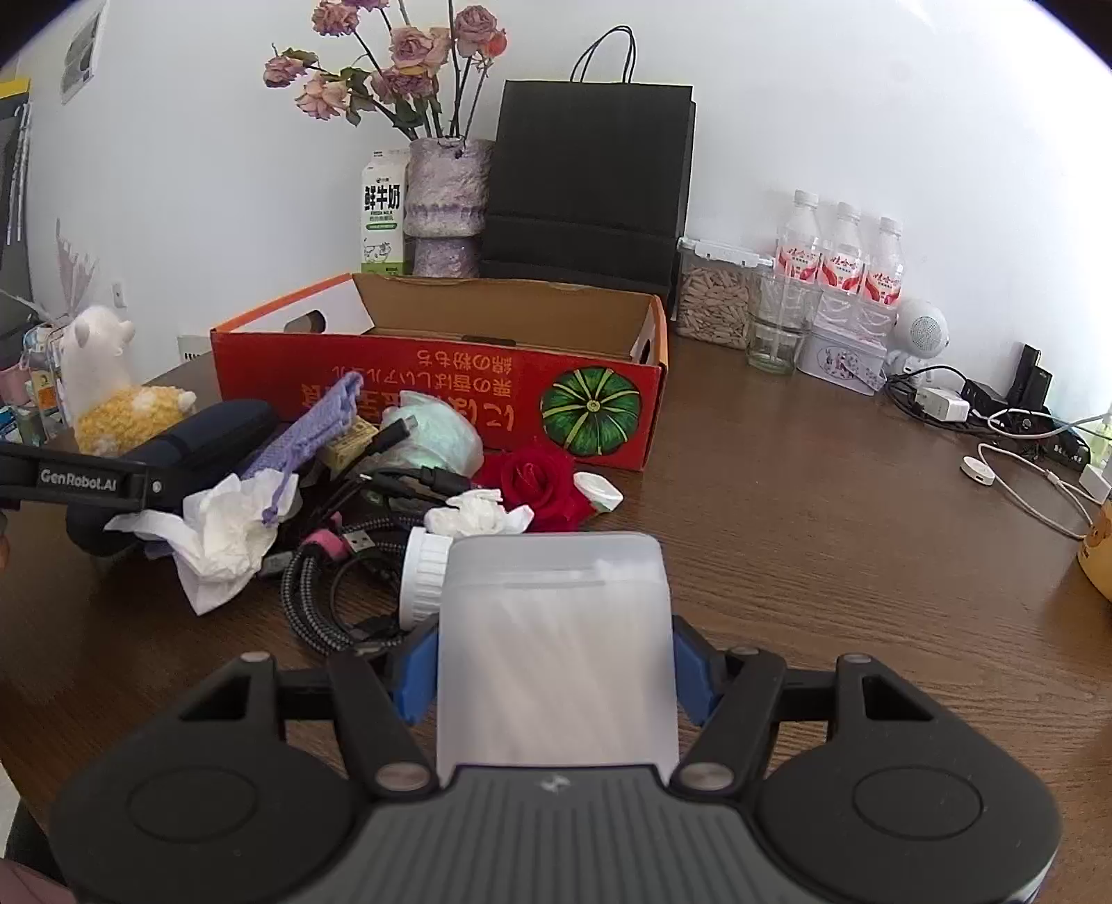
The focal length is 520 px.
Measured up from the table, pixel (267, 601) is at 0.0 inches.
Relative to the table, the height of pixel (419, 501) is 1.2 inches.
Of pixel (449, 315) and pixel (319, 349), pixel (319, 349) is higher.
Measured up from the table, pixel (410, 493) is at 1.3 inches.
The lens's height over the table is 6.4 inches.
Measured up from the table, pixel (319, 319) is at 1.7 inches.
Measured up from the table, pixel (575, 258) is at 3.2 inches.
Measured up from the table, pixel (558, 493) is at 1.1 inches.
